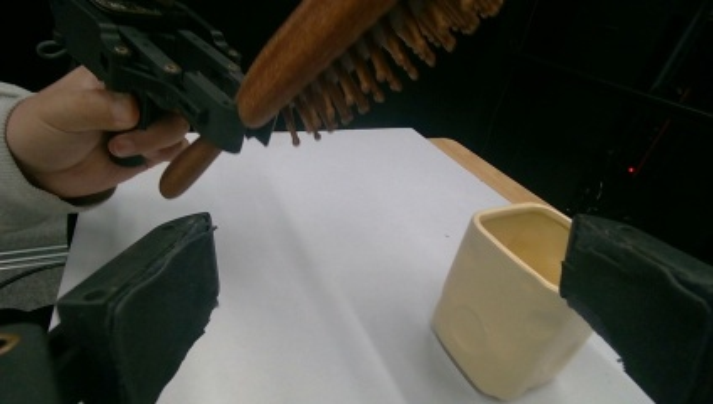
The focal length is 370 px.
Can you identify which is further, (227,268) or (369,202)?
(369,202)

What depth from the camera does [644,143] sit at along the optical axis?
1.70 meters

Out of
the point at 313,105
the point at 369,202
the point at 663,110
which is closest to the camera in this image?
the point at 313,105

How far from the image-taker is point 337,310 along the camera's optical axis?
29.9 centimetres

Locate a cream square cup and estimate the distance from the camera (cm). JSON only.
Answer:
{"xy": [505, 303], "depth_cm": 21.7}

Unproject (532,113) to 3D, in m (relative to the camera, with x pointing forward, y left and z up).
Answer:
(1.512, -0.732, 0.366)

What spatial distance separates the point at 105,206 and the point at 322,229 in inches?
8.59

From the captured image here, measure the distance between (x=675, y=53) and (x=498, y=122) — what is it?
0.85m

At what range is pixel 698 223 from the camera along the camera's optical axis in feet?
4.18

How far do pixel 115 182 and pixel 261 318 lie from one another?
0.15 metres

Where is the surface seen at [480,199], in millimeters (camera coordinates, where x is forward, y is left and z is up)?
(500, -170, 3)

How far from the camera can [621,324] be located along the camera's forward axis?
7.4 cm

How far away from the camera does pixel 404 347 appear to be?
0.28 metres

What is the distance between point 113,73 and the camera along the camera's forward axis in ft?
0.56

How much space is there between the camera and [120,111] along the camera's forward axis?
0.20m

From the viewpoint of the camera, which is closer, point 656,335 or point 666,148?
point 656,335

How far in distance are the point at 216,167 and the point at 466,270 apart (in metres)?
0.34

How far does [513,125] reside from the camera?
1.54 metres
